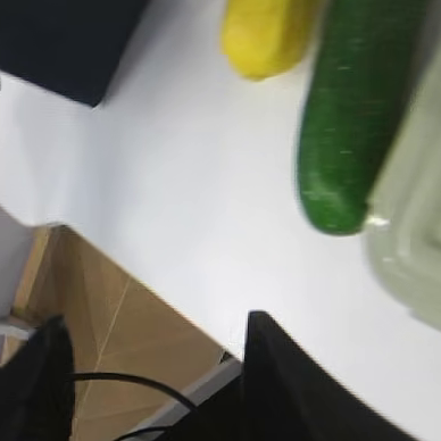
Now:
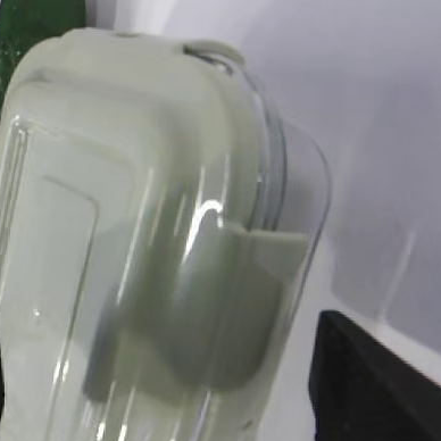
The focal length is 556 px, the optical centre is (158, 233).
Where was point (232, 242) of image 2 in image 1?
out of view
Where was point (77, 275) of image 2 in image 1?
out of view
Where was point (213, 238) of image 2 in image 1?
out of view
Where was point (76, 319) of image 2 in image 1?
out of view
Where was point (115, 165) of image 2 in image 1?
out of view
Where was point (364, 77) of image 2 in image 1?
out of view
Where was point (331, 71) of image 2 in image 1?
out of view
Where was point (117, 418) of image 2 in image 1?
out of view
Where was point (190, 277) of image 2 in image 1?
out of view
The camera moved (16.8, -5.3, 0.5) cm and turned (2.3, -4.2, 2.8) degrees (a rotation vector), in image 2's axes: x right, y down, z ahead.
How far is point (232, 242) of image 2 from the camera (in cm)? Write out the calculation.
Same point in image 1: out of view, so can't triangulate
Depth ~ 10.5 cm
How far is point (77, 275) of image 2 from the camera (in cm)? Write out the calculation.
Same point in image 1: out of view, so can't triangulate
Depth ~ 13.2 cm
